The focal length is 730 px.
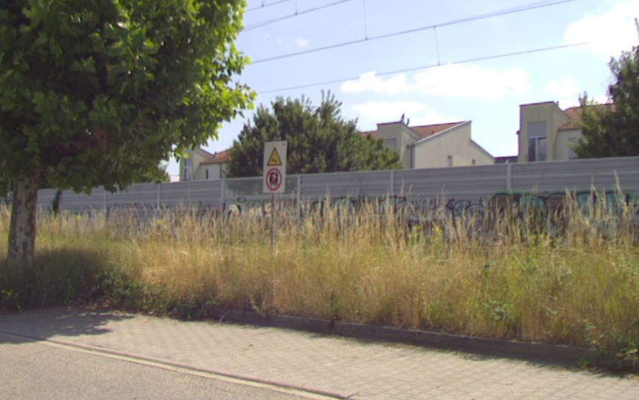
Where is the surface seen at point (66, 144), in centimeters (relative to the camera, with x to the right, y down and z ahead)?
(-418, -88, 1170)

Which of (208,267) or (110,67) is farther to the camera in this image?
(208,267)

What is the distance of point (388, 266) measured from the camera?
33.0 feet

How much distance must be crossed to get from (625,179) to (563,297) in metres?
18.8

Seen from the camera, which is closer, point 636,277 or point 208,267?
point 636,277

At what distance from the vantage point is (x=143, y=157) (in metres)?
10.4

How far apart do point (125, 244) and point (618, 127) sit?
20.5 meters

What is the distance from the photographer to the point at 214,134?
11.5 meters

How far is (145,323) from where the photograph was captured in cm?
1067

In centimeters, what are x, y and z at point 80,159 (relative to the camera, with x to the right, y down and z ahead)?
(-362, -60, 1079)

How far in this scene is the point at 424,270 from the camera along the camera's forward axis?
9.18m

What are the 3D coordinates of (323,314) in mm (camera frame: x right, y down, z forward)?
(34, 1443, 9520)

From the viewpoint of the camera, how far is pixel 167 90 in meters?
10.5

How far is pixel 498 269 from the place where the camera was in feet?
30.1

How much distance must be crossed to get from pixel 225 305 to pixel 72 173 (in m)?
3.04

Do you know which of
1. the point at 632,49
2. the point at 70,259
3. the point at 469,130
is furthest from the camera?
the point at 469,130

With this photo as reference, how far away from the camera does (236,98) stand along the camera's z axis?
35.2ft

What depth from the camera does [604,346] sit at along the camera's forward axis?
7448 mm

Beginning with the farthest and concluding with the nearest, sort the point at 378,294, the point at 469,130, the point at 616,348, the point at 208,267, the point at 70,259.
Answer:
the point at 469,130 → the point at 70,259 → the point at 208,267 → the point at 378,294 → the point at 616,348

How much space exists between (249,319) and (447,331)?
2.88 metres

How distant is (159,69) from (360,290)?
4.23 metres

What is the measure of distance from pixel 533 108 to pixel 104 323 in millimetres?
41110

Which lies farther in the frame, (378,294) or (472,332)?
(378,294)
